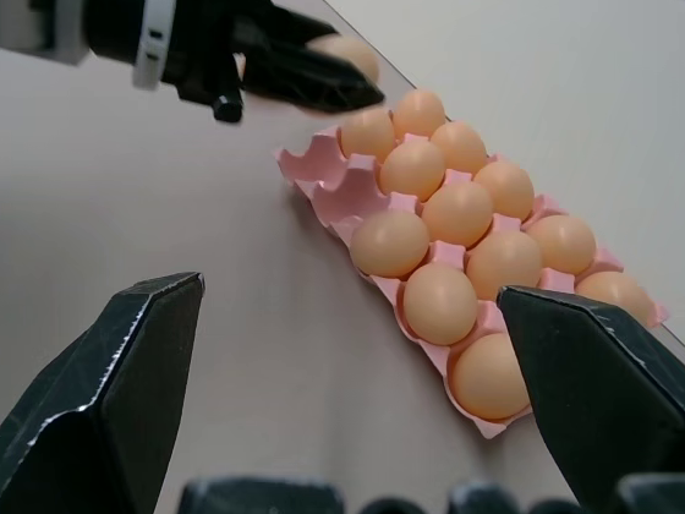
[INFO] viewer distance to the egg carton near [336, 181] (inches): 13
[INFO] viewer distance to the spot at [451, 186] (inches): 12
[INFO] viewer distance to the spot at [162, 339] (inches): 3
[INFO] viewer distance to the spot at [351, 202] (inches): 13
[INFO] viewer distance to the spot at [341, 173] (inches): 13
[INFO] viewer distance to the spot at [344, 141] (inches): 14
